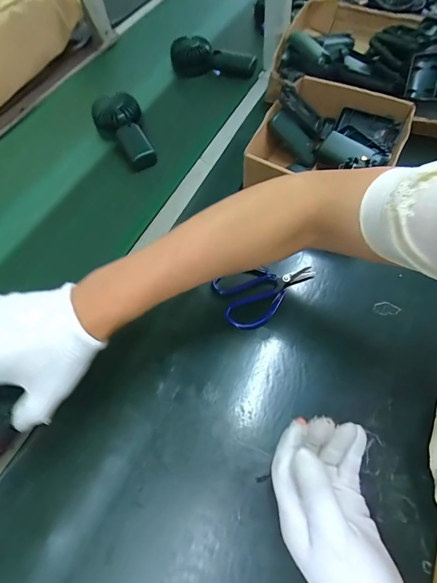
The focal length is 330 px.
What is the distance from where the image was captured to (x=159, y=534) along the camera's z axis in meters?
0.303

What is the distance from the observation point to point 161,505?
314 mm

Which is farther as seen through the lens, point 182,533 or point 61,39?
point 61,39

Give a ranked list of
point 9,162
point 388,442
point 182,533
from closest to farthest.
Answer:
point 182,533 < point 388,442 < point 9,162

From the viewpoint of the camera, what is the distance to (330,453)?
300 mm

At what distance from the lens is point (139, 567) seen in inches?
11.48

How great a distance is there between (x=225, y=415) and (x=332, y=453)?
4.25 inches

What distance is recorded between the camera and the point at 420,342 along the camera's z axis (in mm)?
409

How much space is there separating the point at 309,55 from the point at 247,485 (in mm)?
665

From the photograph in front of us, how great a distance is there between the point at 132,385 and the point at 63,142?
0.467 meters

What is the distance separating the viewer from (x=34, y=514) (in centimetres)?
31.4

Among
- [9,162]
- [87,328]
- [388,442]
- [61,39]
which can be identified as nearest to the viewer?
[87,328]

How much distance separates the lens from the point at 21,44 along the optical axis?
0.669 meters

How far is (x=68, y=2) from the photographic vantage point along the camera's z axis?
0.694 m

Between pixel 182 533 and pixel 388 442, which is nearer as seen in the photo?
pixel 182 533

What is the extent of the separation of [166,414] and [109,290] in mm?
154

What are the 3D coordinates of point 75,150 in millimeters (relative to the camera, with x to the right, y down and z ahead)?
(-257, -254, 600)

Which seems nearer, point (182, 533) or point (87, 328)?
point (87, 328)

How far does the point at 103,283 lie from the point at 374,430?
0.985 feet

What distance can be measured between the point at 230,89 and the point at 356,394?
68.0 cm

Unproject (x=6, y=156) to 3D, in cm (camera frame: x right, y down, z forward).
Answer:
(-36.0, -23.0, 56.7)

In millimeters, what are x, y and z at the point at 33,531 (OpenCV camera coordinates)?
(-171, 223, 309)

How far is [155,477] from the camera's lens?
32.5 cm
